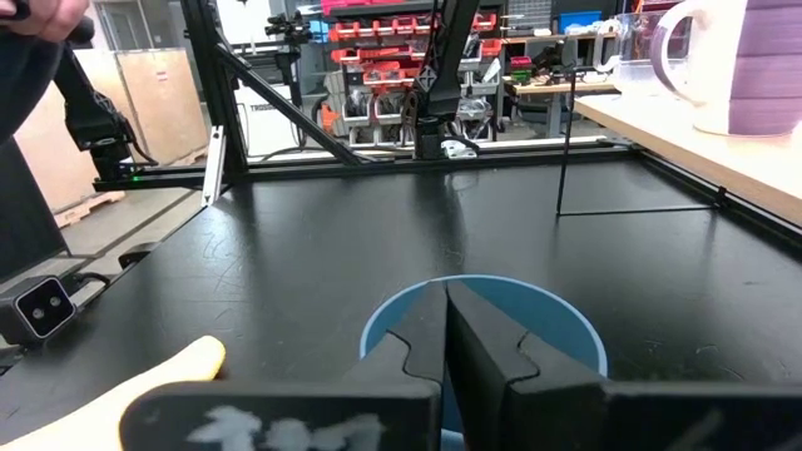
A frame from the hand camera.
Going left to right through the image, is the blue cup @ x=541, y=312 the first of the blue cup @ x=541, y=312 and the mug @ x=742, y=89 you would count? yes
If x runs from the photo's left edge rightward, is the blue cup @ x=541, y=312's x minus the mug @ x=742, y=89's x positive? no
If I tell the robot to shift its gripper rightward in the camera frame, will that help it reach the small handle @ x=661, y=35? yes
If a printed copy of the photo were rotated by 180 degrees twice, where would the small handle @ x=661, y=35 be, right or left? right
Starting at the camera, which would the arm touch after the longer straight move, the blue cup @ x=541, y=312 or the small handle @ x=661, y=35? the small handle
